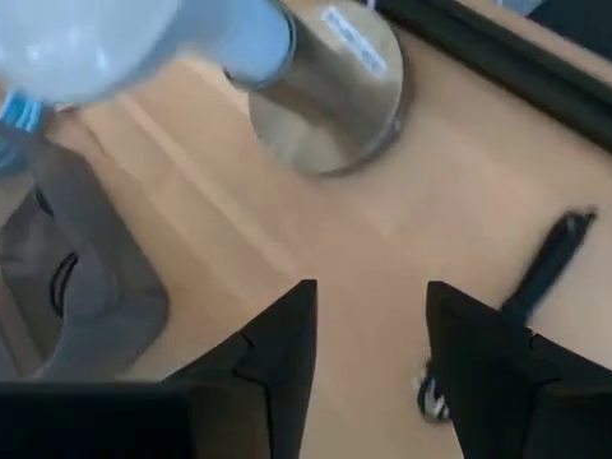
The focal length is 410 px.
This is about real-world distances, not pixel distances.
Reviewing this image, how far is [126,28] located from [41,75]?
0.033m

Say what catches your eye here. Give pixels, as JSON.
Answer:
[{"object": "black cable", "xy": [547, 270]}]

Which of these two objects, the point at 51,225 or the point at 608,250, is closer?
the point at 608,250

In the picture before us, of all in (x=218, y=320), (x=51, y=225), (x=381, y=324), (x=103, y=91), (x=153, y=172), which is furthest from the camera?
(x=51, y=225)

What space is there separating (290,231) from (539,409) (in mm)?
207

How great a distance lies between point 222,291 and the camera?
10.85 inches

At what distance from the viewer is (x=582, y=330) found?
0.184 metres

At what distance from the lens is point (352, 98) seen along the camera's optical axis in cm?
22.1

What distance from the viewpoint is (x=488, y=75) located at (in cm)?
20.9

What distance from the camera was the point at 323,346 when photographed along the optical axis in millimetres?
241

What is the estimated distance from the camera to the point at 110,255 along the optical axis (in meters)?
0.279

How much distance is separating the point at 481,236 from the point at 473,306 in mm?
135

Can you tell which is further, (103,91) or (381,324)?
(381,324)

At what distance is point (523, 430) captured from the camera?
0.198ft

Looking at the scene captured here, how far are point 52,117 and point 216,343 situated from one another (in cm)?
24.7

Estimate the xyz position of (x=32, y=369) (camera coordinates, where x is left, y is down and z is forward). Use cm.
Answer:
(20.6, 10.6, 32.9)

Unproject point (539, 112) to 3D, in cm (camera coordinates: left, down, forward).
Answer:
(-11.8, -5.9, 20.0)

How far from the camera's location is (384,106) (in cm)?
21.5
